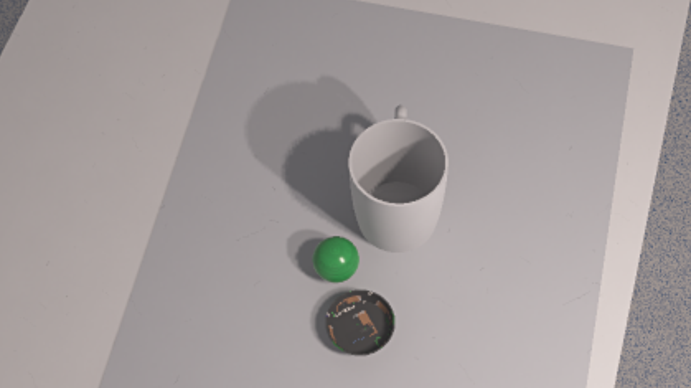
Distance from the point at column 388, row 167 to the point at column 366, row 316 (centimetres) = 13 cm
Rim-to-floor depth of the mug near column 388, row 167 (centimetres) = 10 cm
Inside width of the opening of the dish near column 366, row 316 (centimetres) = 6 cm
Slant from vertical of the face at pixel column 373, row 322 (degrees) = 90°
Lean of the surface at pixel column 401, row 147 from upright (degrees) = 2°
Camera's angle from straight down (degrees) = 28°
